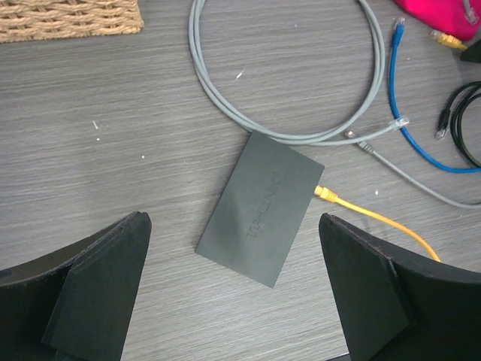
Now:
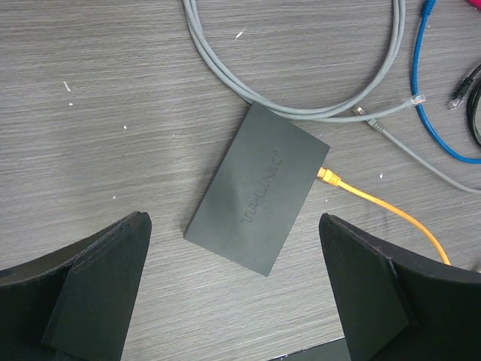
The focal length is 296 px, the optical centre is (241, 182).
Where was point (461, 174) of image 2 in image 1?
[455, 188]
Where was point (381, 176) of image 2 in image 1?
[376, 192]
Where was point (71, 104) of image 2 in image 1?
[98, 139]
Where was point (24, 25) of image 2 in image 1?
[64, 78]
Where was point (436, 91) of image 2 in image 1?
[421, 113]
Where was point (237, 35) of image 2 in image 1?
[237, 76]
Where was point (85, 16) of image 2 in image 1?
[111, 68]
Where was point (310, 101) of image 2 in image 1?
[305, 128]
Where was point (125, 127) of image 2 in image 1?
[143, 157]
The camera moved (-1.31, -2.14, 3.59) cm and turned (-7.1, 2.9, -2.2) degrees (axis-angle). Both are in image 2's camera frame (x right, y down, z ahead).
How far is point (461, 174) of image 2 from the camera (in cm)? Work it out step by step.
Same point in image 1: (455, 188)
Lens distortion: small
Without the rotation = (455, 188) rotated by (7.1, -2.9, 2.2) degrees = (434, 159)
Parallax in x = 434 − 461 = -27 px
Pixels from centre = 434 − 241 = 193 px
Depth = (focal length × move right − pixels from centre × move ahead) / parallax = (296 × (-1.31) − 193 × 3.59) / (-27) = (-387.76 − 692.87) / (-27) = -1080.63 / (-27) = 40.0 cm
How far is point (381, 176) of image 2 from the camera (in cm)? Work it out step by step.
Same point in image 1: (376, 192)
Lens distortion: small
Without the rotation = (376, 192) rotated by (7.1, -2.9, 2.2) degrees = (359, 160)
Parallax in x = 359 − 381 = -22 px
Pixels from centre = 359 − 241 = 118 px
Depth = (focal length × move right − pixels from centre × move ahead) / parallax = (296 × (-1.31) − 118 × 3.59) / (-22) = (-387.76 − 423.62) / (-22) = -811.38 / (-22) = 36.9 cm
